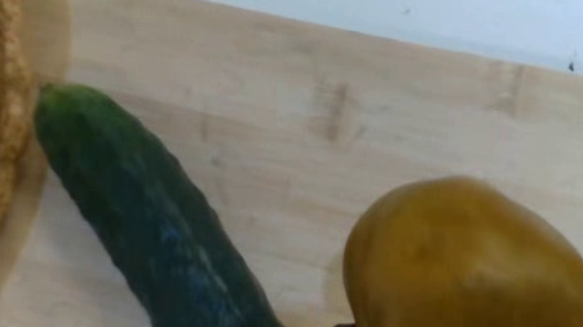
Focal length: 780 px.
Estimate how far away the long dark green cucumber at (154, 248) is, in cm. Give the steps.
Real size ≈ 4.0 cm
Endpoints: (119, 270), (215, 212)
Size in pixels = √((215 - 119)² + (270 - 212)²) = 112 px
Depth = focal length × real size / size in pixels = 780 × 4.0 / 112 = 27.9 cm
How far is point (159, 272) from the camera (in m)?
0.273
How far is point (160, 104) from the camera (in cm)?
32.9
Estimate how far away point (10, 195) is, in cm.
32.2
